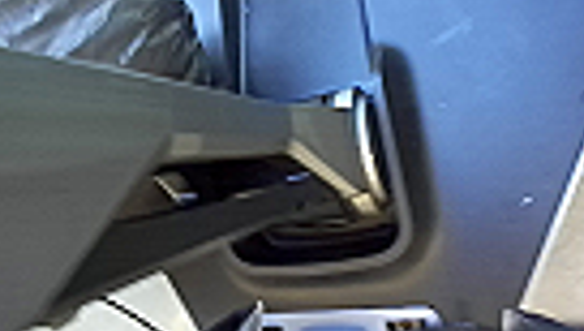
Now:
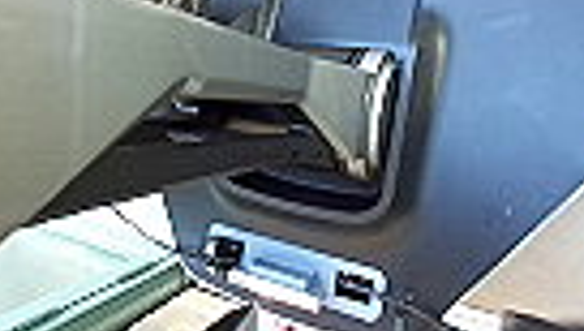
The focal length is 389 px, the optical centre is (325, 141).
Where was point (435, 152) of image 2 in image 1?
[435, 166]
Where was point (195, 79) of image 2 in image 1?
[179, 140]
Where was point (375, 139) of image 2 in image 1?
[373, 170]
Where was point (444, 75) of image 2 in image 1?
[415, 93]
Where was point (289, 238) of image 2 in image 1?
[326, 304]
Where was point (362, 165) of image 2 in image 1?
[370, 199]
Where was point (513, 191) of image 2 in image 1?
[523, 177]
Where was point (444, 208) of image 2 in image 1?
[465, 217]
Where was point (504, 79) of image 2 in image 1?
[471, 78]
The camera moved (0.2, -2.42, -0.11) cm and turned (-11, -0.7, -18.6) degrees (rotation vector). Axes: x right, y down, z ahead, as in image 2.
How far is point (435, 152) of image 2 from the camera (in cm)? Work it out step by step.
In image 1: (435, 166)
Lens distortion: small
Corrected for the turn = (435, 166) rotated by (11, 0.7, 18.6) degrees = (438, 127)
Shift in y = 127 - 152 = -25 px
Pixels from centre = 127 - 141 = -14 px
Depth = (focal length × move down - pixels from centre × move ahead) / shift = (389 × (-2.42) - (-14) × (-0.11)) / (-25) = (-941.38 - 1.54) / (-25) = -942.92 / (-25) = 37.7 cm
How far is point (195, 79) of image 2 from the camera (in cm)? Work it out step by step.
In image 1: (179, 140)
Lens distortion: small
Corrected for the turn = (179, 140) rotated by (11, 0.7, 18.6) degrees = (200, 18)
Shift in y = 18 - 79 = -61 px
Pixels from centre = 18 - 141 = -123 px
Depth = (focal length × move down - pixels from centre × move ahead) / shift = (389 × (-2.42) - (-123) × (-0.11)) / (-61) = (-941.38 - 13.53) / (-61) = -954.91 / (-61) = 15.7 cm
